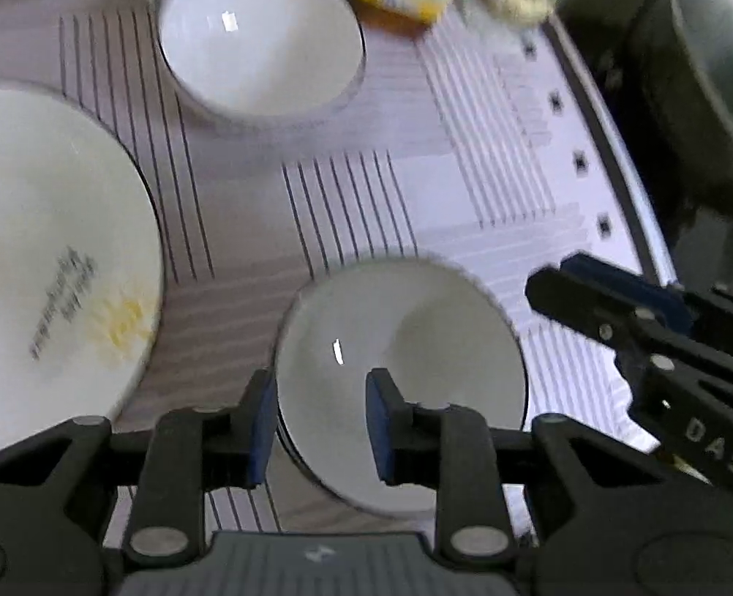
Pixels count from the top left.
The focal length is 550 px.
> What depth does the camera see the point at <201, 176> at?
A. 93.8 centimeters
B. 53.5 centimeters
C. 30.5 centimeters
C
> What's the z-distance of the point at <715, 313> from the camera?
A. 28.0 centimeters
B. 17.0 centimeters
B
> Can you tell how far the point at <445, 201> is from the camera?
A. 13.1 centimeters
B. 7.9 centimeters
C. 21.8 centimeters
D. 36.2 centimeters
D
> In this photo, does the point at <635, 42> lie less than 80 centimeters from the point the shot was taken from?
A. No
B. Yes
B
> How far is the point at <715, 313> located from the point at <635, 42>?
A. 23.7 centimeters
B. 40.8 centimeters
B
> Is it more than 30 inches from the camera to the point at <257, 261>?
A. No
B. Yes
A
